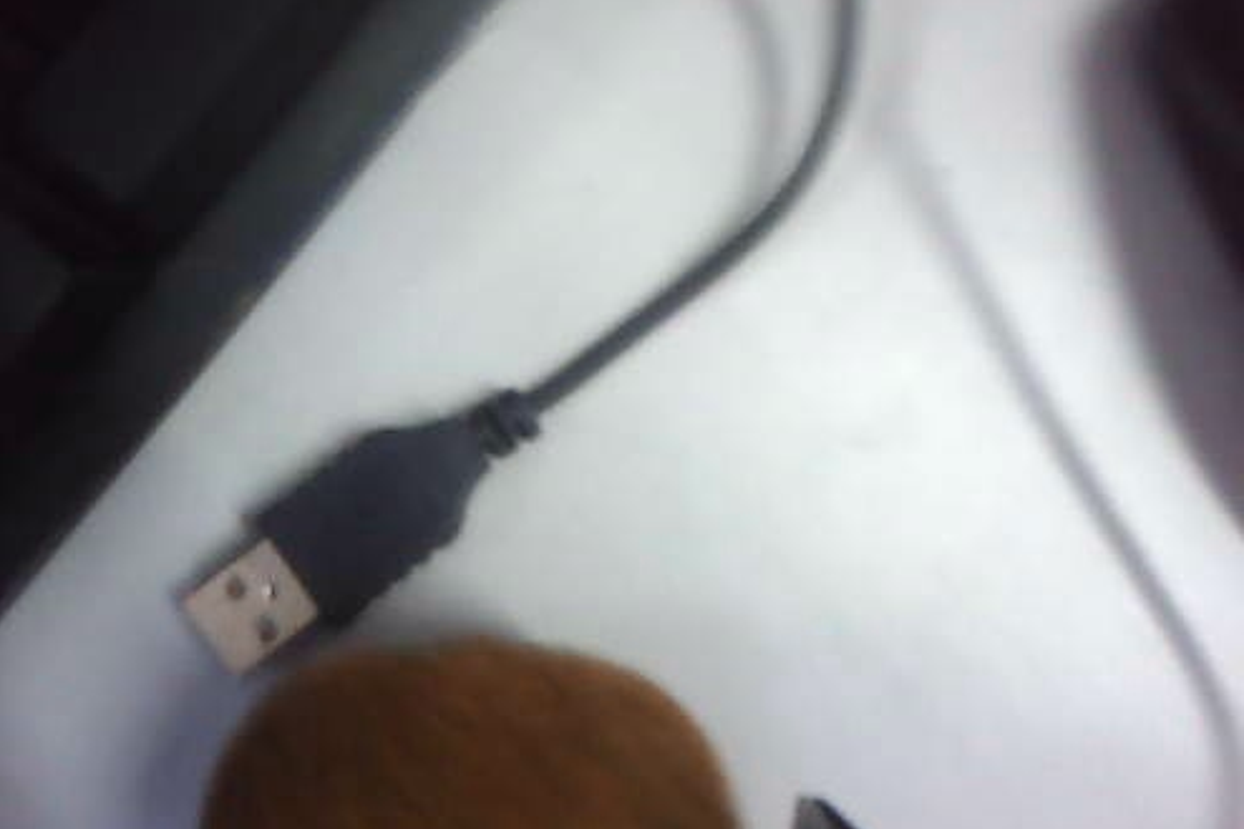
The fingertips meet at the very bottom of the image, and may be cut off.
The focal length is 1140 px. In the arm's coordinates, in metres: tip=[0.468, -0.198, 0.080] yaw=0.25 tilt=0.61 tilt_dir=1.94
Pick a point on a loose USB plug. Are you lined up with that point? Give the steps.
Loose USB plug: at (313, 553)
Going straight down, the gripper lands at: (368, 778)
Error right in the image ~ -0.011 m
Error up in the image ~ 0.018 m
Image right, in the arm's axes = (cos(yaw), sin(yaw)) = (cos(0.25), sin(0.25)) = (0.969, 0.247)
Image up, in the arm's axes = (-sin(yaw), cos(yaw)) = (-0.247, 0.969)
Move = error right * image right + error up * image up = -0.011 * (0.969, 0.247) + 0.018 * (-0.247, 0.969) = (-0.015, 0.015) m
New position = tip + move = (0.468, -0.198) + (-0.015, 0.015) = (0.453, -0.183) m
Length of the move = sqrt((-0.015)**2 + 0.015**2) = 0.021 m
Lined up (within 0.02 m)? 0.021 >= 0.02, so no
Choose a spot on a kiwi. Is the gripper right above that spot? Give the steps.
Kiwi: at (474, 810)
Going straight down, the gripper lands at: (368, 778)
Error right in the image ~ 0.011 m
Error up in the image ~ -0.002 m
Image right, in the arm's axes = (cos(yaw), sin(yaw)) = (cos(0.25), sin(0.25)) = (0.969, 0.247)
Image up, in the arm's axes = (-sin(yaw), cos(yaw)) = (-0.247, 0.969)
Move = error right * image right + error up * image up = 0.011 * (0.969, 0.247) + (-0.002) * (-0.247, 0.969) = (0.011, 0.001) m
New position = tip + move = (0.468, -0.198) + (0.011, 0.001) = (0.479, -0.197) m
Length of the move = sqrt(0.011**2 + 0.001**2) = 0.011 m
Lined up (within 0.02 m)? 0.011 < 0.02, so yes
